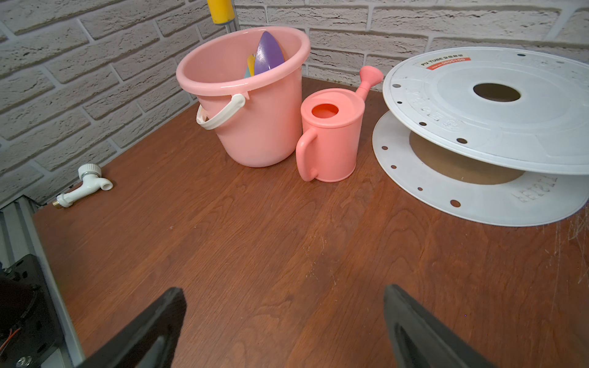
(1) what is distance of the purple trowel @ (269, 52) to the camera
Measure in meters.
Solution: It's 0.35 meters away.
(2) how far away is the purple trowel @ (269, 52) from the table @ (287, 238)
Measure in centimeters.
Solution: It's about 29 centimeters.
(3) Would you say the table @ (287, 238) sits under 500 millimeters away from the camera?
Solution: yep
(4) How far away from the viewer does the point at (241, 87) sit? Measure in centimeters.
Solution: Roughly 28 centimeters from the viewpoint.
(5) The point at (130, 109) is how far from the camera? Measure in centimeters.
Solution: 59 centimeters, roughly.
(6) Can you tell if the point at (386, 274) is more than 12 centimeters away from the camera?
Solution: yep
